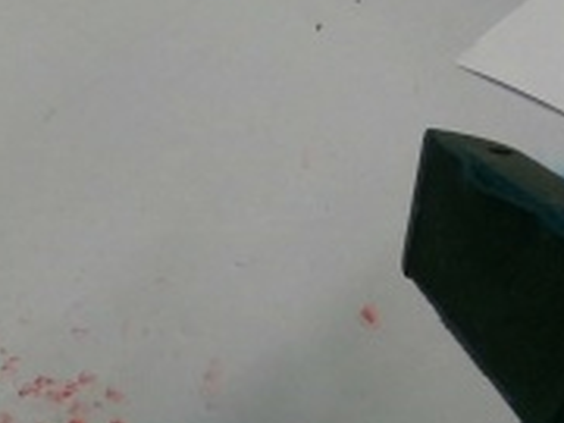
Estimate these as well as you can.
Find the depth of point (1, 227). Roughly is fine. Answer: 201 mm
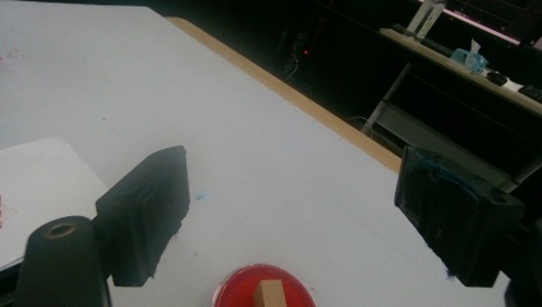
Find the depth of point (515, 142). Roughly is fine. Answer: 1280 mm
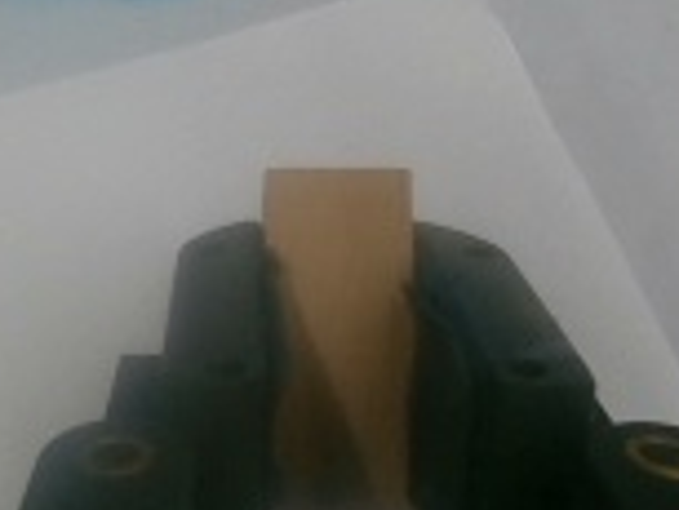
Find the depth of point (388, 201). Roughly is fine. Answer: 106 mm
